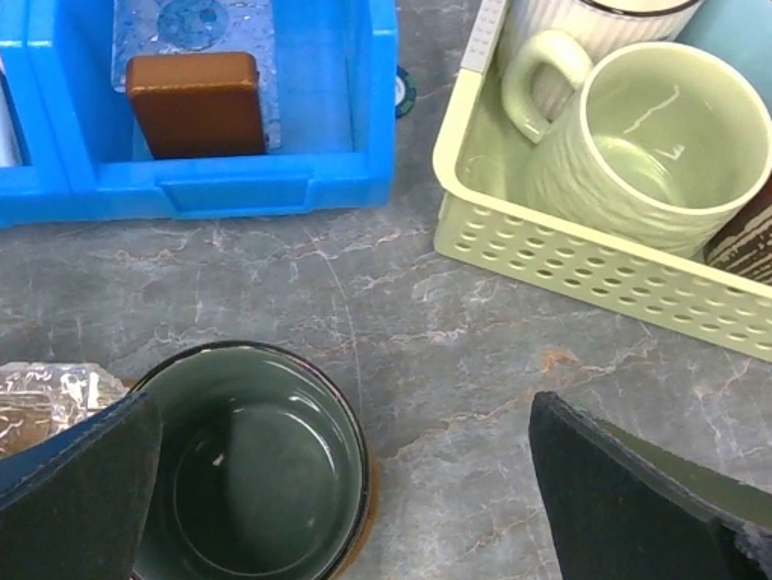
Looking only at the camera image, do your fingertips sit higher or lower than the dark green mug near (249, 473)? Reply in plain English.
The fingertips are higher in the camera image.
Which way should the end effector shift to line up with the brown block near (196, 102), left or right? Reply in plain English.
Measured against the claw, the brown block near (196, 102) lies left.
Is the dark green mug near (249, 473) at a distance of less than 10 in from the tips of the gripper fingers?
yes
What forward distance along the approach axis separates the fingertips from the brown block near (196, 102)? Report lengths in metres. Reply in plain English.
In the gripper's forward direction, the gap from the tips to the brown block near (196, 102) measures 0.191 m.
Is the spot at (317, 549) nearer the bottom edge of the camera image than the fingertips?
Yes.
